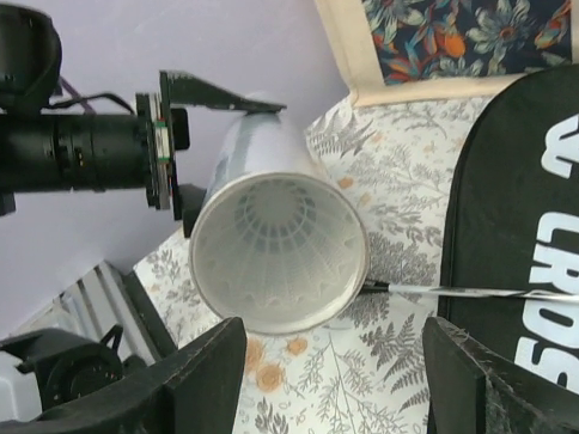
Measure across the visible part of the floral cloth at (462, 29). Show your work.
Real size: about 22.5 cm
Endpoints: (371, 31), (569, 28)
Size in pixels = sqrt((569 - 371)^2 + (31 - 28)^2) = 198 px
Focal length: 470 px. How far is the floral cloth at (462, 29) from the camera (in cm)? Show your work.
Depth = focal length * real size / size in pixels = 470 * 22.5 / 198 = 53.4 cm
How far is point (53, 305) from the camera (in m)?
0.643
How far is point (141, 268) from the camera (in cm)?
62.3
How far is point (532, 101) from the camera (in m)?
0.510
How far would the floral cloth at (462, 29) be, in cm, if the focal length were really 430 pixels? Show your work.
Depth = focal length * real size / size in pixels = 430 * 22.5 / 198 = 48.9 cm
